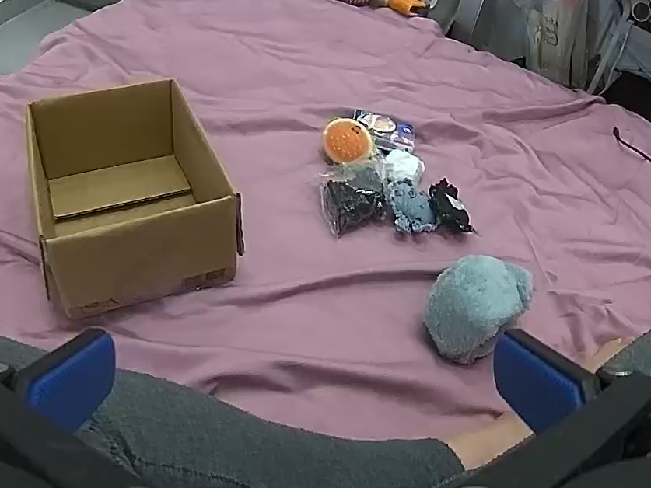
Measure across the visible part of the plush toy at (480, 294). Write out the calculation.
Physical span ≈ 9.2 cm
Endpoints: (436, 346), (507, 263)
Span in the image = sqrt((507 - 436)^2 + (346 - 263)^2) = 109 px
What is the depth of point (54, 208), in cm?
52.8
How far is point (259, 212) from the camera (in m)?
0.560
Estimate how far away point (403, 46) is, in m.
0.863
